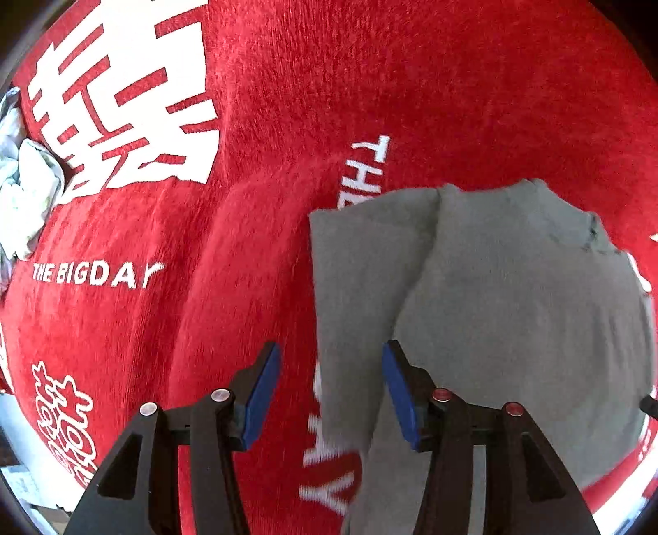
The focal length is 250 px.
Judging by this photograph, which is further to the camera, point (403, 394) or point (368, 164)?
point (368, 164)

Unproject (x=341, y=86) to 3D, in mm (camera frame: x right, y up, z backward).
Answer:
(7, 145, -151)

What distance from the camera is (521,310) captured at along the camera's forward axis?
0.432 ft

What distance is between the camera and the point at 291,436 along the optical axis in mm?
131

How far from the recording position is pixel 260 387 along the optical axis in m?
0.086

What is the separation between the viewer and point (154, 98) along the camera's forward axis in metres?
0.166

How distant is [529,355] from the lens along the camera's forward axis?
0.119 meters

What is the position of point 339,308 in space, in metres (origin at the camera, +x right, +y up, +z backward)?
(0.005, -0.017, -0.138)

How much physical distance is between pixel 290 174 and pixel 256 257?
8.2 cm

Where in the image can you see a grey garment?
[506, 312]

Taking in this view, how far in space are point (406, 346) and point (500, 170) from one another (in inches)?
7.22

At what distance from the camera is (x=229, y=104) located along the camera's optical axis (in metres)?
0.174

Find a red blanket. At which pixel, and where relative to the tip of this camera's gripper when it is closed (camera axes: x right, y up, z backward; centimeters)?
(267,103), offset (-5.2, 17.8, -3.6)

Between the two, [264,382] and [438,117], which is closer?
[264,382]

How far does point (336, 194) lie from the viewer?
189mm

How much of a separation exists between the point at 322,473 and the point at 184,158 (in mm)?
322

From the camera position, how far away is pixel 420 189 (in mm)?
176

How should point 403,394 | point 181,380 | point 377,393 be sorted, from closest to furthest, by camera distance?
point 403,394 → point 377,393 → point 181,380

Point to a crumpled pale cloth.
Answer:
[24,197]

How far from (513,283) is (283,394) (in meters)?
0.167
